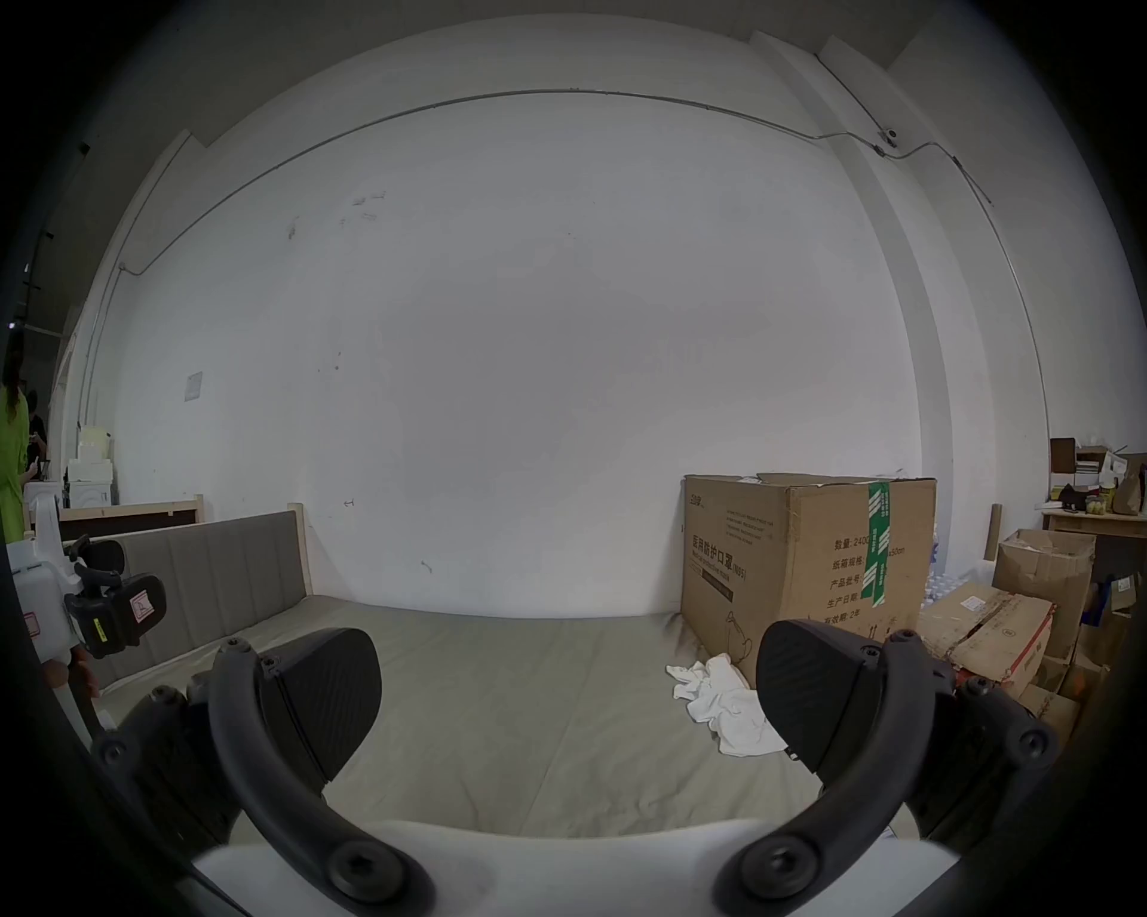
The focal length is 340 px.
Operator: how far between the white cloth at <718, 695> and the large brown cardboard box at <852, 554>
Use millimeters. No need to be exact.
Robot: 399 millimetres.
